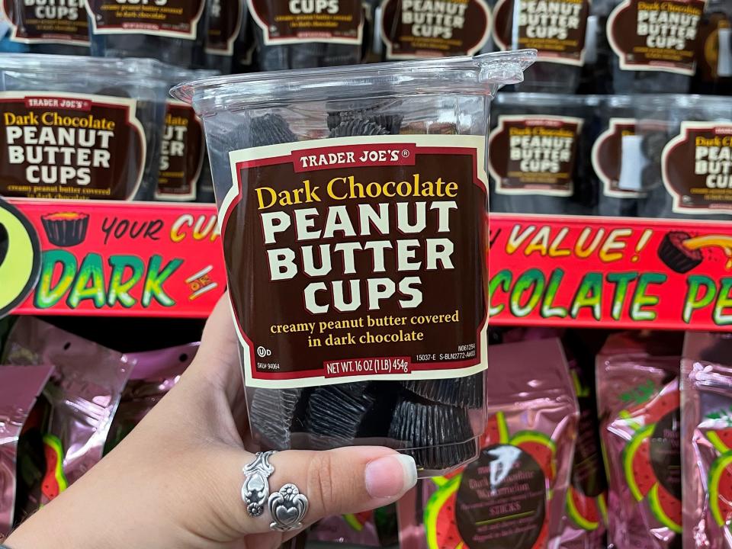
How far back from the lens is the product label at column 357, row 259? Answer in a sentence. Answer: The camera is 27 cm from the product label at column 357, row 259.
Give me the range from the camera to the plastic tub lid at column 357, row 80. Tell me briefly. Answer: 27 cm from the camera.
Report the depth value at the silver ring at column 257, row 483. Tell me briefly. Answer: Somewhere near 27 cm.
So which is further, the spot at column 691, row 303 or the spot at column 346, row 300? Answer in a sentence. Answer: The spot at column 691, row 303 is deeper.
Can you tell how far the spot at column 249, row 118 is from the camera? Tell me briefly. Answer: Approximately 27 cm.
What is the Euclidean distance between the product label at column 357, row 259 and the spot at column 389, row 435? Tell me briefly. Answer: Somewhere around 6 cm.
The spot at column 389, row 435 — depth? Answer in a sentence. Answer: The camera is 28 cm from the spot at column 389, row 435.
